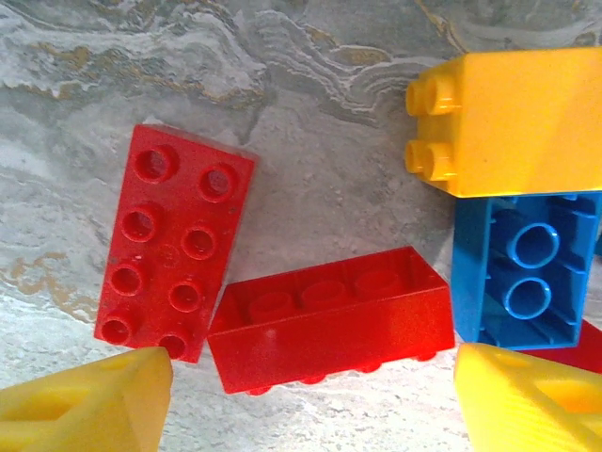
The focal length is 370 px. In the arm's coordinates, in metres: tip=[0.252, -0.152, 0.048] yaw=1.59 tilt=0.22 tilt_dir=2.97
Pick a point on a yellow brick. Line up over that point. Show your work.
Yellow brick: pixel (513, 122)
Where the gripper would land: (310, 356)
Offset right in the picture ≈ 0.045 m
Offset up in the picture ≈ 0.059 m
Picture right, in the arm's axes = (cos(yaw), sin(yaw)) = (cos(1.59), sin(1.59)) = (-0.019, 1.000)
Picture up, in the arm's axes = (-sin(yaw), cos(yaw)) = (-1.000, -0.019)
Move = offset right · picture right + offset up · picture up = 0.045 · (-0.019, 1.000) + 0.059 · (-1.000, -0.019) = (-0.060, 0.044) m
Goal = tip + move = (0.252, -0.152) + (-0.060, 0.044) = (0.192, -0.108) m
Length of the move = √((-0.060)² + 0.044²) = 0.074 m
Lined up already (within 0.02 m)? 0.074 ≥ 0.02, so no
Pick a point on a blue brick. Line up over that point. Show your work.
Blue brick: pixel (527, 268)
Where the gripper would land: (310, 356)
Offset right in the picture ≈ 0.064 m
Offset up in the picture ≈ 0.019 m
Picture right, in the arm's axes = (cos(yaw), sin(yaw)) = (cos(1.59), sin(1.59)) = (-0.019, 1.000)
Picture up, in the arm's axes = (-sin(yaw), cos(yaw)) = (-1.000, -0.019)
Move = offset right · picture right + offset up · picture up = 0.064 · (-0.019, 1.000) + 0.019 · (-1.000, -0.019) = (-0.020, 0.064) m
Goal = tip + move = (0.252, -0.152) + (-0.020, 0.064) = (0.232, -0.088) m
Length of the move = √((-0.020)² + 0.064²) = 0.067 m
Lined up already (within 0.02 m)? 0.067 ≥ 0.02, so no
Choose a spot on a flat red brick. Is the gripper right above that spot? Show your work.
Flat red brick: pixel (174, 241)
Where the gripper would land: (310, 356)
Offset right in the picture ≈ -0.036 m
Offset up in the picture ≈ 0.029 m
Picture right, in the arm's axes = (cos(yaw), sin(yaw)) = (cos(1.59), sin(1.59)) = (-0.019, 1.000)
Picture up, in the arm's axes = (-sin(yaw), cos(yaw)) = (-1.000, -0.019)
Move = offset right · picture right + offset up · picture up = -0.036 · (-0.019, 1.000) + 0.029 · (-1.000, -0.019) = (-0.028, -0.037) m
Goal = tip + move = (0.252, -0.152) + (-0.028, -0.037) = (0.224, -0.189) m
Length of the move = √((-0.028)² + (-0.037)²) = 0.046 m
Lined up (within 0.02 m)? 0.046 ≥ 0.02, so no
